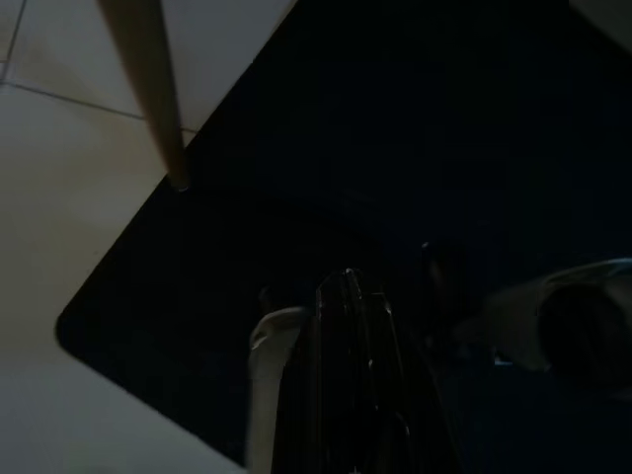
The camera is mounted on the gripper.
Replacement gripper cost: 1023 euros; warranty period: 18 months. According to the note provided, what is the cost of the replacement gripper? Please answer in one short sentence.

The replacement gripper costs 1023 euros.

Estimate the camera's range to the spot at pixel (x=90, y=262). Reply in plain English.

Maybe 0.613 m.

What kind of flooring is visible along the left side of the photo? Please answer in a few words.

Pale tiled flooring

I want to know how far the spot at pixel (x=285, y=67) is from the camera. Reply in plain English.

Approximately 0.651 m.

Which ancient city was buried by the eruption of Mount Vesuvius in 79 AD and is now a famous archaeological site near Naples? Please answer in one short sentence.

The city was Pompeii.

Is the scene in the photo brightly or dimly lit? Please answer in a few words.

It is dimly lit.

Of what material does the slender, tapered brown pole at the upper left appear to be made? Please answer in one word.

Wood

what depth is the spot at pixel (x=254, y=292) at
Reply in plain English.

0.632 m.

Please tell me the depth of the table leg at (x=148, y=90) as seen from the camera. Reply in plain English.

Its depth is about 0.367 m.

